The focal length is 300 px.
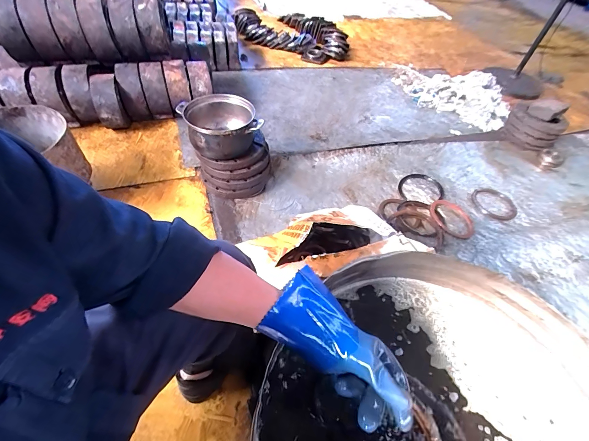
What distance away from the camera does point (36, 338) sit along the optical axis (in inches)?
8.54

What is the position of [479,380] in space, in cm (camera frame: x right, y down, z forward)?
(30.4, 26.4, 48.5)

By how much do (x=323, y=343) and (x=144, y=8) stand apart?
4.377ft

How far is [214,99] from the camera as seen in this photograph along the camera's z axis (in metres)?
0.980

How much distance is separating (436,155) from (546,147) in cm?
47.7

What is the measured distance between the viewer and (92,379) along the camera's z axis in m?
0.346

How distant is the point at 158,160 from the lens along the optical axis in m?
1.134

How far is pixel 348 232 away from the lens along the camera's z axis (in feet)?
2.892

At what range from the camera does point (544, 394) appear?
18.84 inches

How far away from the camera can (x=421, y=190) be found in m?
1.084

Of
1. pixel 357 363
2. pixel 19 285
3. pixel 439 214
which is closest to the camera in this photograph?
pixel 19 285

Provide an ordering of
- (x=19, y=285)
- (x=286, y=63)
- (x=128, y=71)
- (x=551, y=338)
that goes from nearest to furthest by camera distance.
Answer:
(x=19, y=285)
(x=551, y=338)
(x=128, y=71)
(x=286, y=63)

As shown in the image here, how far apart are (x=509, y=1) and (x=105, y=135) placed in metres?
2.530

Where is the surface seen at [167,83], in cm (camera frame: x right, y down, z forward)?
(-51.9, -56.0, 120.9)

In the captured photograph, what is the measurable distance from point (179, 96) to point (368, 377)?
4.062 feet

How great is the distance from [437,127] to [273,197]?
0.847 metres

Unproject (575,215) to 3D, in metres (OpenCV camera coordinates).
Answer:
(1.006, -0.017, 1.058)

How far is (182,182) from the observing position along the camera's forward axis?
107.7cm

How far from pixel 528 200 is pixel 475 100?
53.5 centimetres

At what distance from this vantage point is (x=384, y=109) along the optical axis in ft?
4.618

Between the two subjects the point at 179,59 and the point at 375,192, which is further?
the point at 179,59

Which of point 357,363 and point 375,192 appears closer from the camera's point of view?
point 357,363

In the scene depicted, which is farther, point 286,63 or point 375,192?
point 286,63
